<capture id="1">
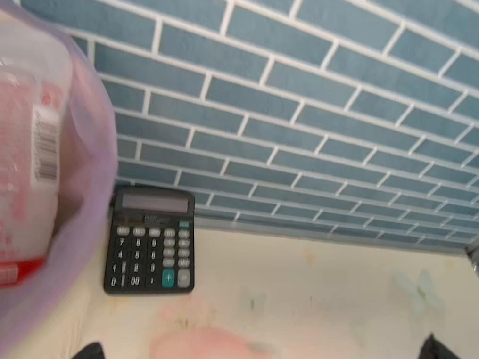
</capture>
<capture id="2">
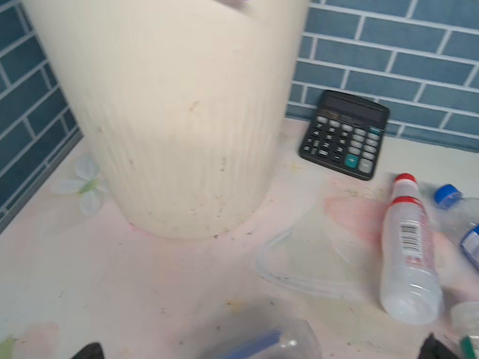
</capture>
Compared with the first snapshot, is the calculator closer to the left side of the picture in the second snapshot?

no

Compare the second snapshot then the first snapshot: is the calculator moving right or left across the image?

left

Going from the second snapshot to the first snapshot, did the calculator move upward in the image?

no

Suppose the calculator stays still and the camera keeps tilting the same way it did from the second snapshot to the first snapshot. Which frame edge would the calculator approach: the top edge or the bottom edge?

the bottom edge

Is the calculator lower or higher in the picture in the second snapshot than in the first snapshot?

higher

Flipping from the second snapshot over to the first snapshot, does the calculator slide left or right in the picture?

left

